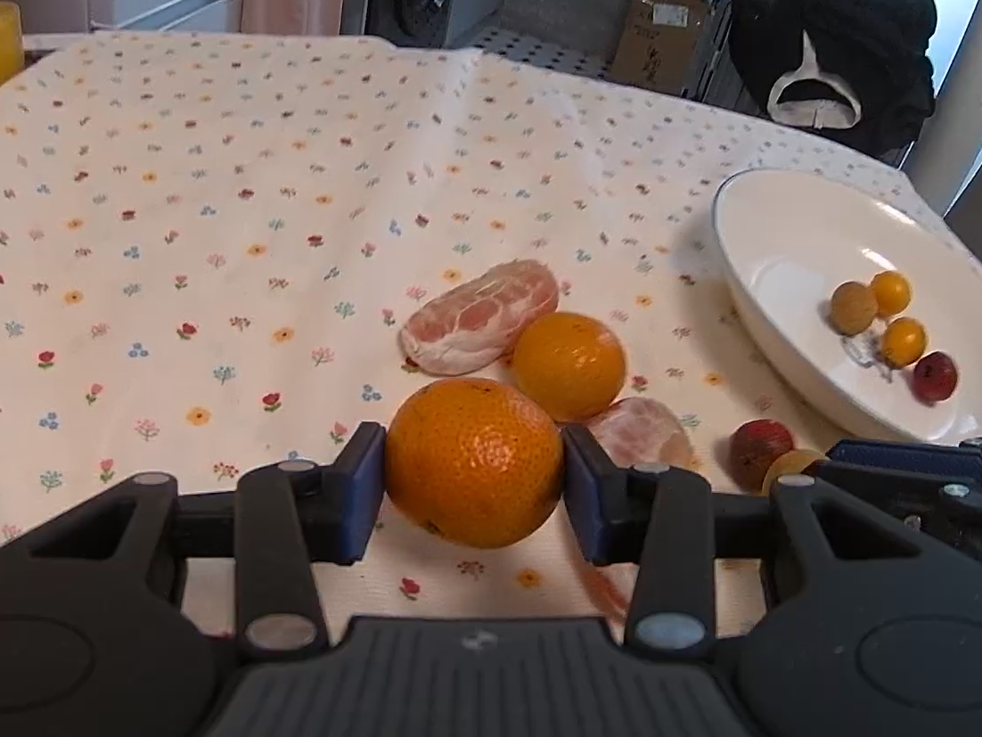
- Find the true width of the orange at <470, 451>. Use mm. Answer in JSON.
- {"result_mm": 38}
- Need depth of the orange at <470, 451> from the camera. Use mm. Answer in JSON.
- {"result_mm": 129}
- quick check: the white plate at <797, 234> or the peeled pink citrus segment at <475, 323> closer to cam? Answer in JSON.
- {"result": "peeled pink citrus segment"}
